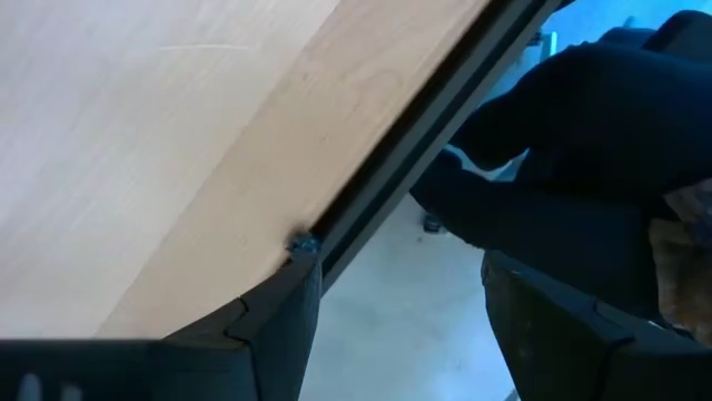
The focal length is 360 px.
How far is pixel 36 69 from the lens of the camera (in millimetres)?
121

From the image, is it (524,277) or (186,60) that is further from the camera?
(186,60)

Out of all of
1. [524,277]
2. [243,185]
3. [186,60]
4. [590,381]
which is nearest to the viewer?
[590,381]

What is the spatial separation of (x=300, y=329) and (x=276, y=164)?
0.290 feet

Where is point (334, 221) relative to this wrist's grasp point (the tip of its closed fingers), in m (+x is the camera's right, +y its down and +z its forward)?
(-0.022, -0.011, 0.066)

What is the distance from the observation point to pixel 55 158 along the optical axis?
0.131 metres

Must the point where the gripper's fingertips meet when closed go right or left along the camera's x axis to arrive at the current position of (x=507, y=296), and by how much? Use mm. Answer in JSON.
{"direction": "right", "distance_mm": 26}

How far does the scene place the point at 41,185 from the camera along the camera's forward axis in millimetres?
133

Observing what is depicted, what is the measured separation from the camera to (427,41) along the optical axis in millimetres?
161

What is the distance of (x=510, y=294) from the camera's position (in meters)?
0.087

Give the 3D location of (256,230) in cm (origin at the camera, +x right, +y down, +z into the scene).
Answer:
(-4.8, 1.2, 16.7)

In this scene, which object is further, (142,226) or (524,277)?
(142,226)

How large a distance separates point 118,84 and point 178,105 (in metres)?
0.020

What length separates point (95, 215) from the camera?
142mm

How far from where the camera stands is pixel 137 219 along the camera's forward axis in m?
0.148

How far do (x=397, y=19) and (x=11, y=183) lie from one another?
0.529 ft

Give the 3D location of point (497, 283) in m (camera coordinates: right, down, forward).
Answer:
(0.036, 0.020, 0.093)

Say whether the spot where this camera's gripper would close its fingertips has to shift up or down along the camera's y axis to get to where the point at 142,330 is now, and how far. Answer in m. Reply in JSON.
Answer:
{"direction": "down", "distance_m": 0.039}

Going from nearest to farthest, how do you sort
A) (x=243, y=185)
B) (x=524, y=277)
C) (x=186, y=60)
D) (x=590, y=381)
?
(x=590, y=381), (x=524, y=277), (x=186, y=60), (x=243, y=185)

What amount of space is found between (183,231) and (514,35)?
178 millimetres

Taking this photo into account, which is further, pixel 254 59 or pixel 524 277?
pixel 254 59

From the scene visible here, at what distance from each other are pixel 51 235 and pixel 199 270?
5.6 cm

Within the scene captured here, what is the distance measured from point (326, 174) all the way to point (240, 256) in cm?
5.6

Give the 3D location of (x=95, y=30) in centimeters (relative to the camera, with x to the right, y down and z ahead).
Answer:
(-9.0, -5.9, 12.2)

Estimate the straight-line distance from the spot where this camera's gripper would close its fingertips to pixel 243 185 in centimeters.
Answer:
8.2

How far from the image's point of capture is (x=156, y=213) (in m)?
0.149

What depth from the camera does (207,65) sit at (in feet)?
0.447
